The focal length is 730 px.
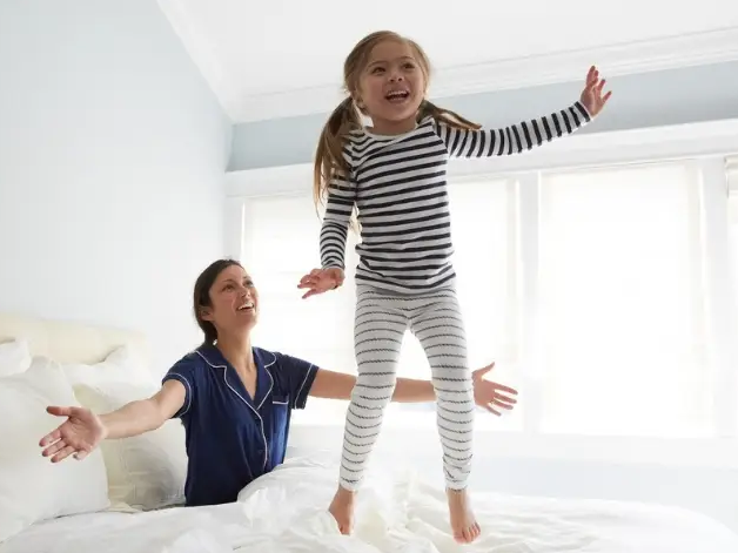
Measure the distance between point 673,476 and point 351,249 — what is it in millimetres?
1687

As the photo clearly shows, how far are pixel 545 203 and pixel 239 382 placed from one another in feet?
6.15

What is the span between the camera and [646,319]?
10.1ft

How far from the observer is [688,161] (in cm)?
315

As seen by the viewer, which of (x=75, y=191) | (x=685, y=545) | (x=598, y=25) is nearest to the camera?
(x=685, y=545)

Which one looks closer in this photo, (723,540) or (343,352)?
(723,540)

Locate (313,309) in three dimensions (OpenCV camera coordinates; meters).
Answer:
(-0.28, 0.16, 3.61)

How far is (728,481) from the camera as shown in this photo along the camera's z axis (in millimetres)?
2862

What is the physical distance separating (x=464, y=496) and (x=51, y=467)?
94cm

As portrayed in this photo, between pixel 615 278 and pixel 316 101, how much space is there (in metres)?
1.65

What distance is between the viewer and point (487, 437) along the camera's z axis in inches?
125

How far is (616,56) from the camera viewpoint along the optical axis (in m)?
3.19

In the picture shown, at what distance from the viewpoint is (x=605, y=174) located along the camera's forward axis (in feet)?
10.7

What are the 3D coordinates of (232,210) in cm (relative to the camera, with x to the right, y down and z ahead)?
(-72, -34, 379)

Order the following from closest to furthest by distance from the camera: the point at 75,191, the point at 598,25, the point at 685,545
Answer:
the point at 685,545 → the point at 75,191 → the point at 598,25

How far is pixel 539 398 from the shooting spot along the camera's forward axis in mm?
3164

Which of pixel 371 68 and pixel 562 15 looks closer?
pixel 371 68

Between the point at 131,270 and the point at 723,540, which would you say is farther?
the point at 131,270

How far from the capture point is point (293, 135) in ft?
12.2

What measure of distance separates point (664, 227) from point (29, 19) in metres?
2.60

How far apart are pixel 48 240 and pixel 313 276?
1.34 m

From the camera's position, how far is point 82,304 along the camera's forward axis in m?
2.64

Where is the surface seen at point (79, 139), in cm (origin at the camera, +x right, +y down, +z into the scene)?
(-108, -51, 268)
